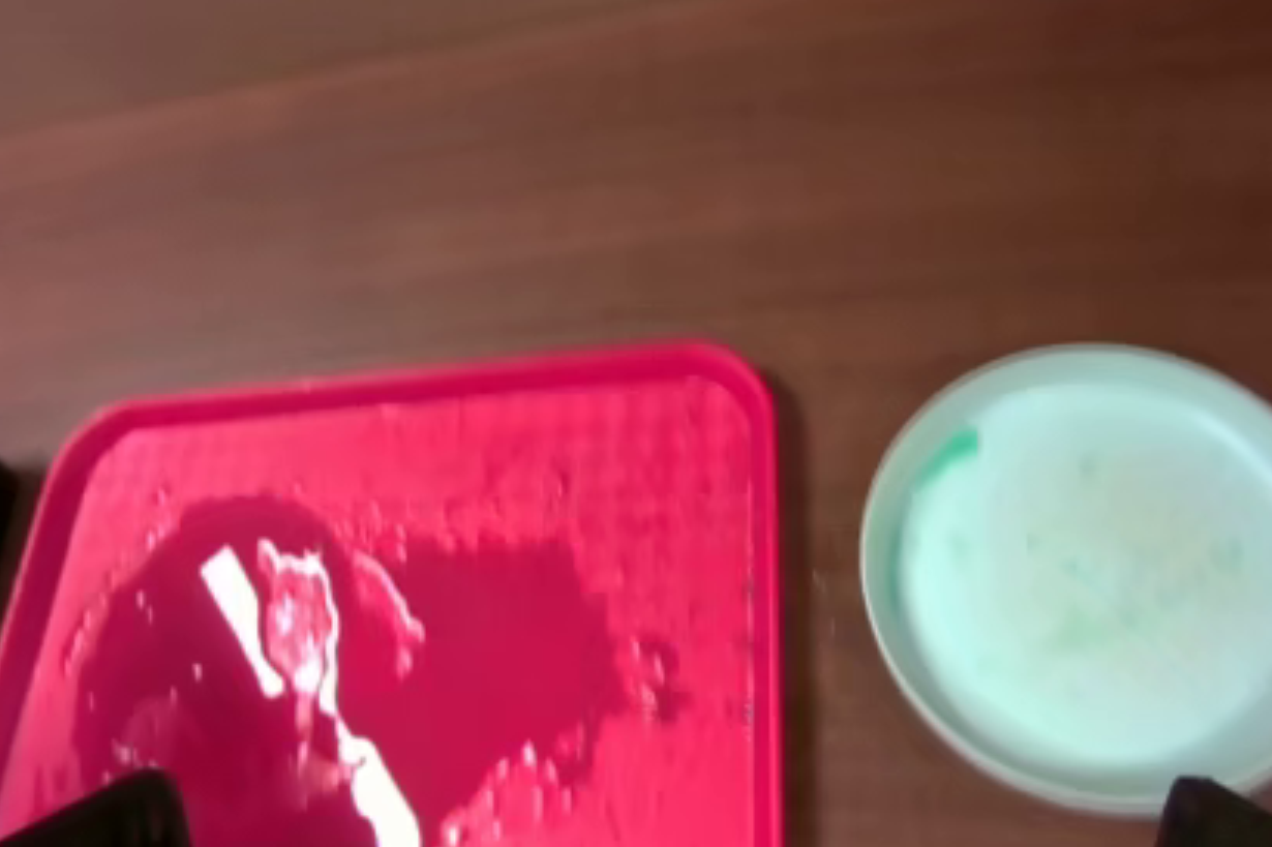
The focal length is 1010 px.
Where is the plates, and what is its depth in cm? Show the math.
Pixel: (1115, 563)
Opposite edges: (1116, 345), (1116, 814)
Apparent size = 814 − 345 = 469 px
True size ≈ 18.8 cm
Depth = focal length × true size ÷ apparent size = 1010 × 18.8 ÷ 469 = 40.5 cm
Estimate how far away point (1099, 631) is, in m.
0.402
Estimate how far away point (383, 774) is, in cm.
45.3
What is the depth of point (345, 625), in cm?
48.8
